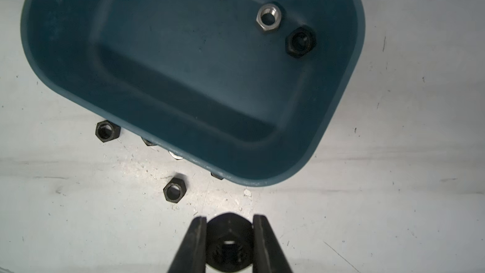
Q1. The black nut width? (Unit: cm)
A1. 3.0

